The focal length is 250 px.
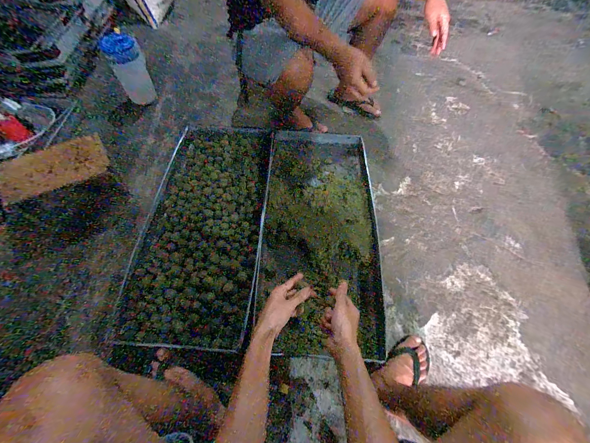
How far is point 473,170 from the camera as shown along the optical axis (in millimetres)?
1011

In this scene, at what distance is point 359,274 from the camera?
76.9cm

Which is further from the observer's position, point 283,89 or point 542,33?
point 542,33

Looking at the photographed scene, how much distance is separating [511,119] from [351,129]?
2.439ft

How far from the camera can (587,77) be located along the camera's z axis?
130.5 centimetres

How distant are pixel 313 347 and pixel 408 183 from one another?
0.741m

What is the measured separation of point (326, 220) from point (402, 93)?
32.57 inches

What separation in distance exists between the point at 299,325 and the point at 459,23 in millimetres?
1929

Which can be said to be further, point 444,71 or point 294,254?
point 444,71

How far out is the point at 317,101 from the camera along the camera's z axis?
1.054 meters

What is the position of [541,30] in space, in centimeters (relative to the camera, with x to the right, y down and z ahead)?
(156.7, -121.5, 162.3)

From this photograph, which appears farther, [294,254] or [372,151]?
[372,151]

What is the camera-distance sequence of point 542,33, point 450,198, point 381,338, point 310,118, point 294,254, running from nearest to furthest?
point 381,338, point 294,254, point 450,198, point 310,118, point 542,33

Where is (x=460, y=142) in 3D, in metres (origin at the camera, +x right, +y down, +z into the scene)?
(0.701, -0.333, 1.081)

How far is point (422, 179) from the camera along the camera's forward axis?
3.238 feet

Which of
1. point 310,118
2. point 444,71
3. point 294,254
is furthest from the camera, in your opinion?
point 444,71

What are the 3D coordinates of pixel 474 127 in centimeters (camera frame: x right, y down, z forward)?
(79.2, -41.6, 112.6)

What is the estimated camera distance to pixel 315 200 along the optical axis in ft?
2.920

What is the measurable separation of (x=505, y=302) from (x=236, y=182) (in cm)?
93.6

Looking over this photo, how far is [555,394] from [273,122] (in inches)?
46.03

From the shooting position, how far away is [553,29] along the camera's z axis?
1.588 m

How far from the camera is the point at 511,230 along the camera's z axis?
0.874 meters

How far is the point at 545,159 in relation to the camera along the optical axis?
1.038m
